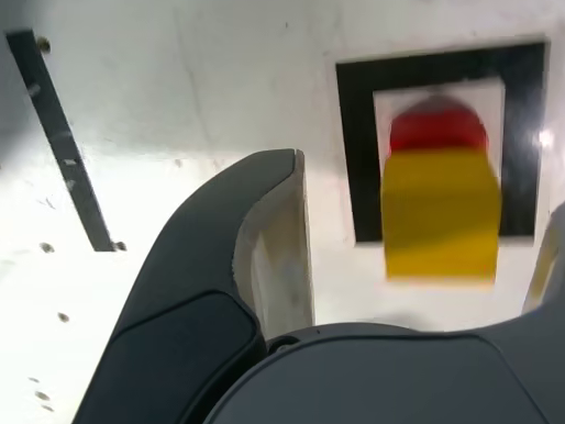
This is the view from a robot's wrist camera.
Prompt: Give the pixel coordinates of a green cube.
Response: The camera can't see the green cube from here.

Prompt: Point to the yellow cube.
Response: (441, 212)

